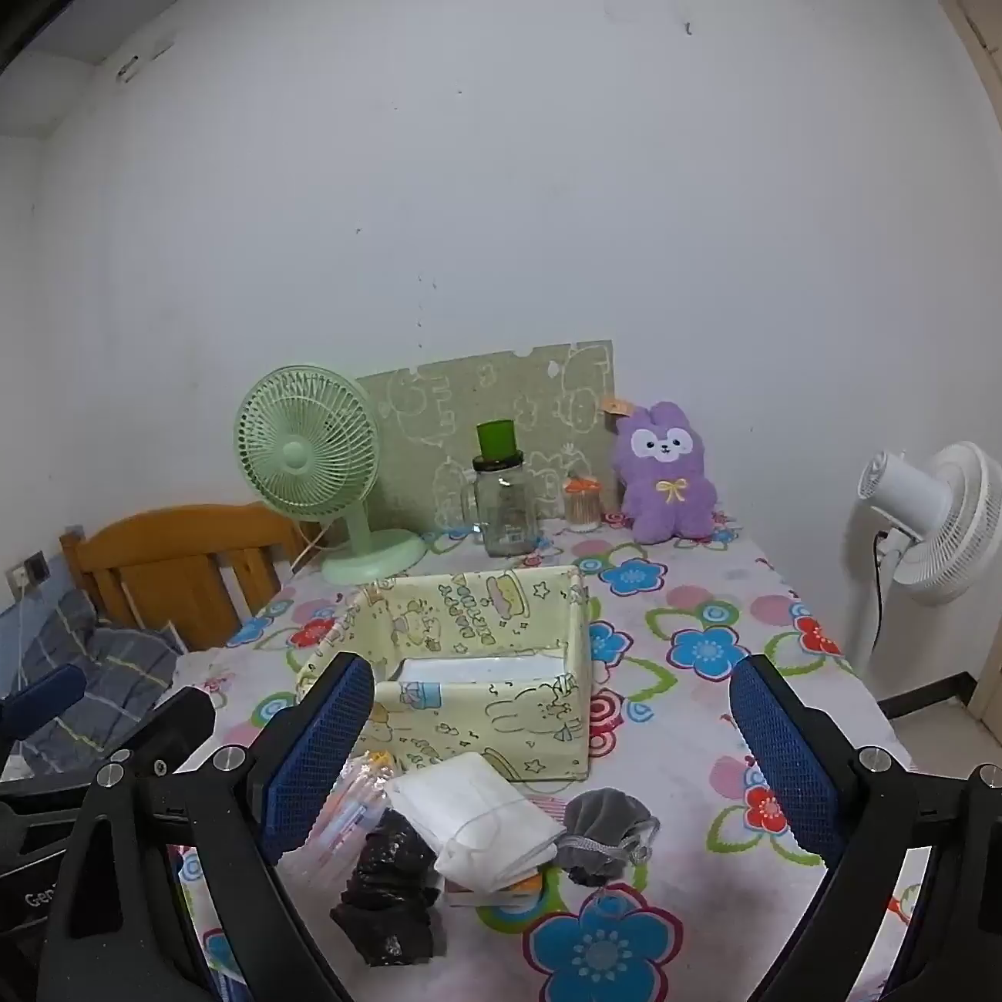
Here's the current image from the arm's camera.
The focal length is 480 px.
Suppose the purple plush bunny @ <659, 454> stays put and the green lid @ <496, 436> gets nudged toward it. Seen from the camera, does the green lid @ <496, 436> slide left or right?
Right.
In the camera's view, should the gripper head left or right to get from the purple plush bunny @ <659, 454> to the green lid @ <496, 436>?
Left.
